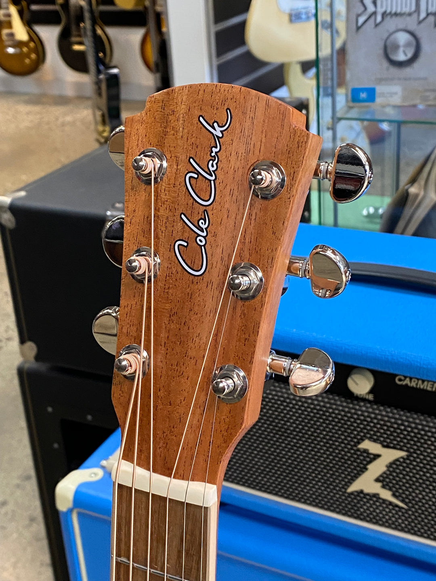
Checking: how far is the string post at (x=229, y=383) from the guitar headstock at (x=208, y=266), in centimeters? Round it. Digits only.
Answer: 5
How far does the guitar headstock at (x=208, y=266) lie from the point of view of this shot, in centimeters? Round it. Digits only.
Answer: 44
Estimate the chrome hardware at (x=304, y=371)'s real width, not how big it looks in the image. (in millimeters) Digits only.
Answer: 20
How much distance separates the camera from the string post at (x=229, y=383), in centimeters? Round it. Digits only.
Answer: 43
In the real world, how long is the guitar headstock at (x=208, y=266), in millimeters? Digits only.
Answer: 171
